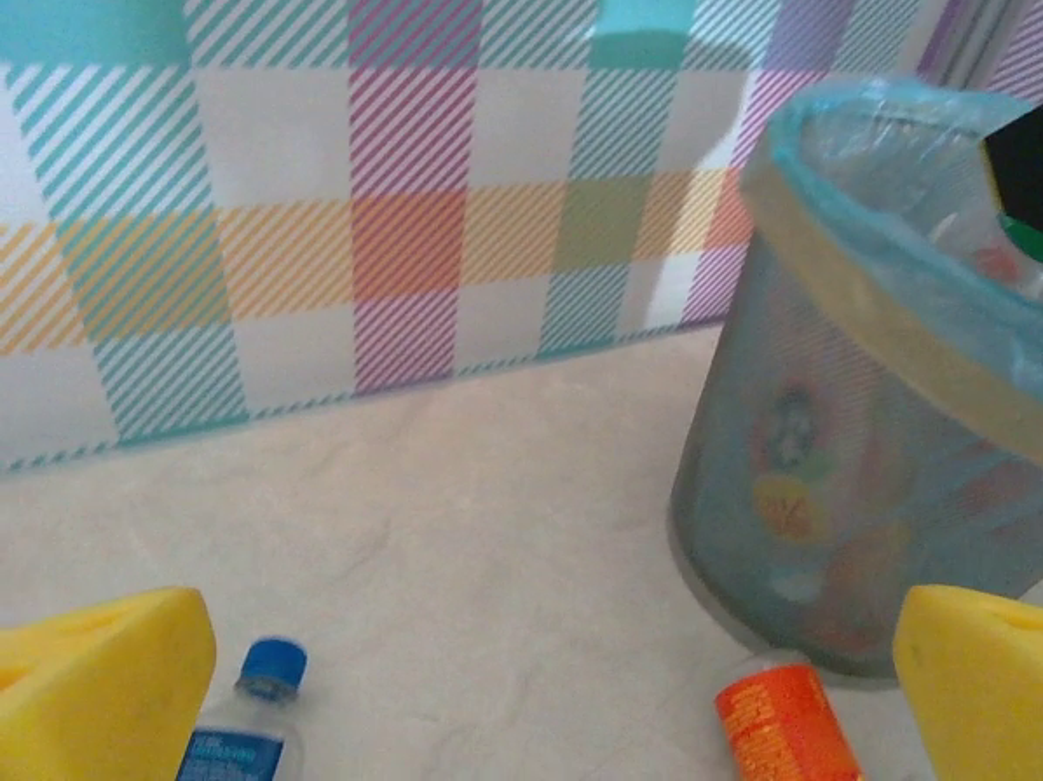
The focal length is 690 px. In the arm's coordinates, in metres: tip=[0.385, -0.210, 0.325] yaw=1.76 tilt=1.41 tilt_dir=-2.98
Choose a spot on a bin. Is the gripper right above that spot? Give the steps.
Bin: pixel (838, 469)
Going straight down, the gripper lands: below the picture
Error right in the picture ≈ 0.165 m
Error up in the picture ≈ 0.187 m
Picture right, in the arm's axes = (cos(yaw), sin(yaw)) = (cos(1.76), sin(1.76)) = (-0.188, 0.982)
Picture up, in the arm's axes = (-sin(yaw), cos(yaw)) = (-0.982, -0.188)
Move = error right × picture right + error up × picture up = 0.165 × (-0.188, 0.982) + 0.187 × (-0.982, -0.188) = (-0.215, 0.127) m
New position = tip + move = (0.385, -0.210) + (-0.215, 0.127) = (0.170, -0.083) m
Length of the move = √((-0.215)² + 0.127²) = 0.250 m
Lined up (within 0.02 m)? 0.250 ≥ 0.02, so no
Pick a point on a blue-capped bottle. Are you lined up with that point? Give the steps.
Blue-capped bottle: pixel (264, 703)
Going straight down, the gripper lands: below the picture
Error right in the picture ≈ -0.101 m
Error up in the picture ≈ 0.126 m
Picture right, in the arm's axes = (cos(yaw), sin(yaw)) = (cos(1.76), sin(1.76)) = (-0.188, 0.982)
Picture up, in the arm's axes = (-sin(yaw), cos(yaw)) = (-0.982, -0.188)
Move = error right × picture right + error up × picture up = -0.101 × (-0.188, 0.982) + 0.126 × (-0.982, -0.188) = (-0.105, -0.123) m
New position = tip + move = (0.385, -0.210) + (-0.105, -0.123) = (0.280, -0.333) m
Length of the move = √((-0.105)² + (-0.123)²) = 0.162 m
Lined up (within 0.02 m)? 0.162 ≥ 0.02, so no
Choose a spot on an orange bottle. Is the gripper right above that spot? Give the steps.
Orange bottle: pixel (785, 726)
Going straight down, the gripper lands: below the picture
Error right in the picture ≈ 0.159 m
Error up in the picture ≈ 0.115 m
Picture right, in the arm's axes = (cos(yaw), sin(yaw)) = (cos(1.76), sin(1.76)) = (-0.188, 0.982)
Picture up, in the arm's axes = (-sin(yaw), cos(yaw)) = (-0.982, -0.188)
Move = error right × picture right + error up × picture up = 0.159 × (-0.188, 0.982) + 0.115 × (-0.982, -0.188) = (-0.143, 0.135) m
New position = tip + move = (0.385, -0.210) + (-0.143, 0.135) = (0.242, -0.075) m
Length of the move = √((-0.143)² + 0.135²) = 0.197 m
Lined up (within 0.02 m)? 0.197 ≥ 0.02, so no
